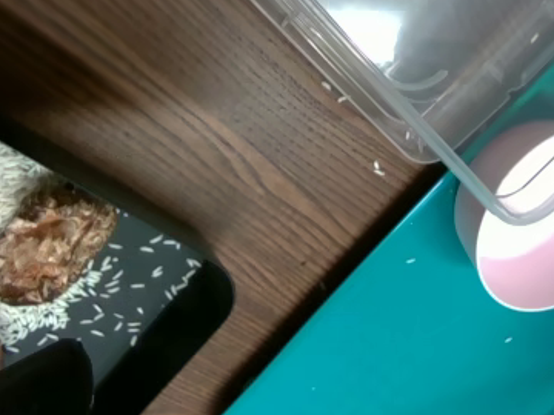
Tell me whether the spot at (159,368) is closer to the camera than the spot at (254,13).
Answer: Nope.
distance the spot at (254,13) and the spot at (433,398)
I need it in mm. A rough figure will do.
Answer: 313 millimeters.
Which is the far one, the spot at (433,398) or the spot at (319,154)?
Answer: The spot at (433,398).
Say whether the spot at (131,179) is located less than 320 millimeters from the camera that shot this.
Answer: Yep.
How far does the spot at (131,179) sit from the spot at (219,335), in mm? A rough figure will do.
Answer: 112 millimeters.
